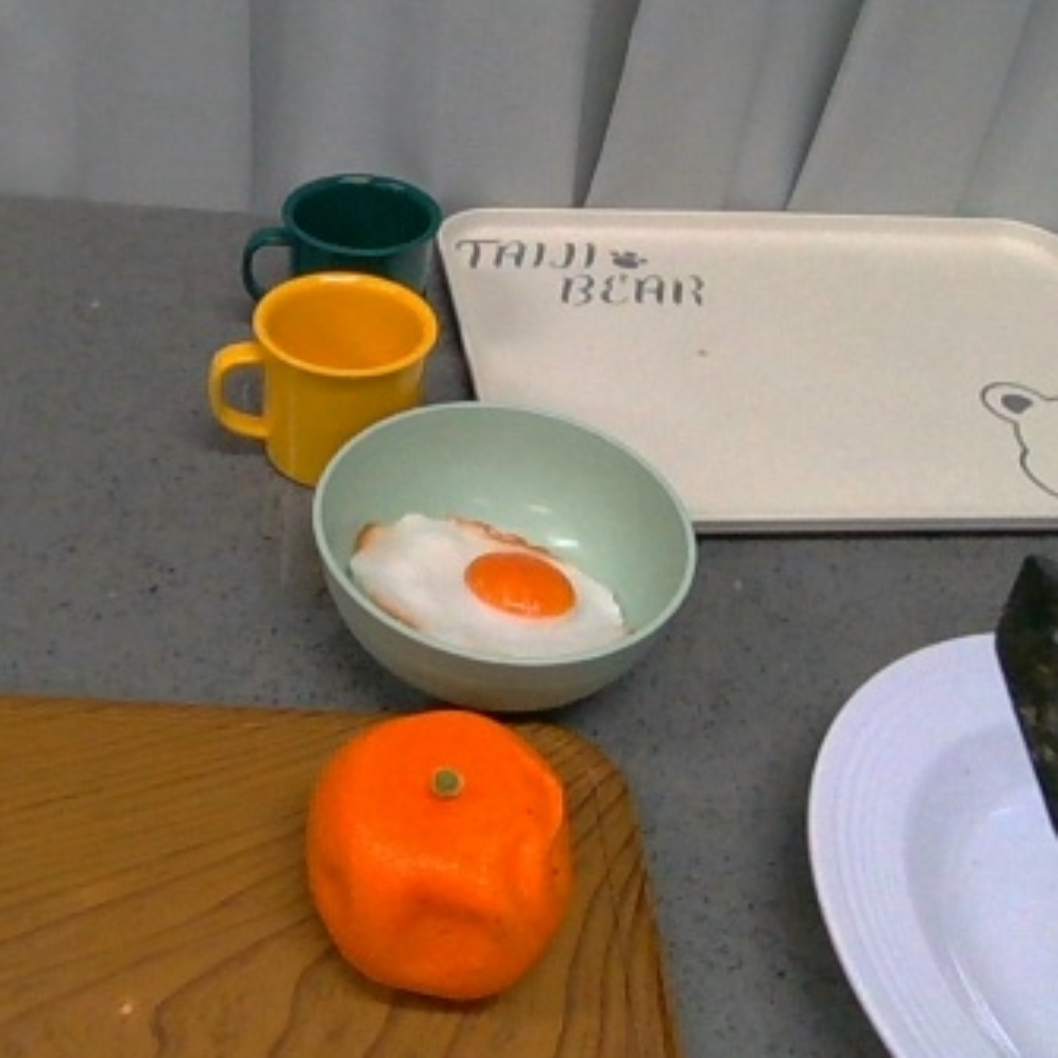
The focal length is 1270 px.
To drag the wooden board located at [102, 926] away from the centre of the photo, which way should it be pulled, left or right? left
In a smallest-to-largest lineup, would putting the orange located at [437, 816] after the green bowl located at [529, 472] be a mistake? yes
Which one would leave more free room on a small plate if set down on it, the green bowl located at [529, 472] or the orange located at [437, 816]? the orange
